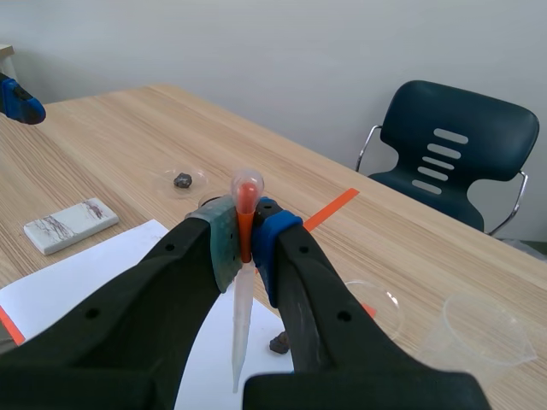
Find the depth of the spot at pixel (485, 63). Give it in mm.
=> About 1050 mm from the camera.
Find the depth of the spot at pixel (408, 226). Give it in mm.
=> About 562 mm from the camera.
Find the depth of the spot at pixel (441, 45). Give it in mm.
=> About 1037 mm from the camera.
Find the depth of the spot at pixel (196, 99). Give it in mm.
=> About 903 mm from the camera.
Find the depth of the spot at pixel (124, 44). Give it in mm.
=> About 1122 mm from the camera.
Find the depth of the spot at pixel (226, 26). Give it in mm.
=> About 1074 mm from the camera.
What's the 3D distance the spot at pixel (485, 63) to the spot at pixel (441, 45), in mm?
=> I'd say 158 mm.
